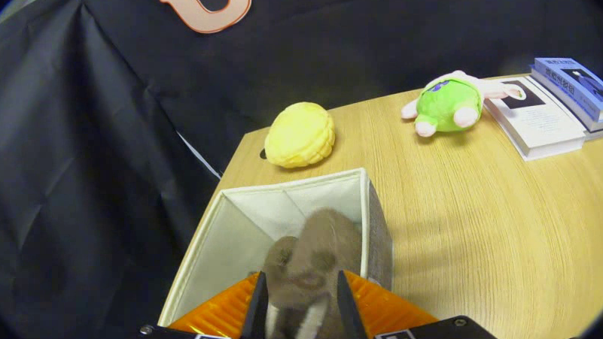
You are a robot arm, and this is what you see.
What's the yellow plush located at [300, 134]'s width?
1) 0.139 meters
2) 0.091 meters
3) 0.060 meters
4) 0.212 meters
1
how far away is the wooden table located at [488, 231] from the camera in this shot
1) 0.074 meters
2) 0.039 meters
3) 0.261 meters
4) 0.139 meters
3
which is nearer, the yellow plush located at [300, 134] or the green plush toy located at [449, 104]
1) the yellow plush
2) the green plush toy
2
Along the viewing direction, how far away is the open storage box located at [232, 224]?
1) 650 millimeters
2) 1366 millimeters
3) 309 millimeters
3
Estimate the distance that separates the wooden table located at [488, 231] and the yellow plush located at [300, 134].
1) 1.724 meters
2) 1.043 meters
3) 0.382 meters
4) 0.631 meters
3
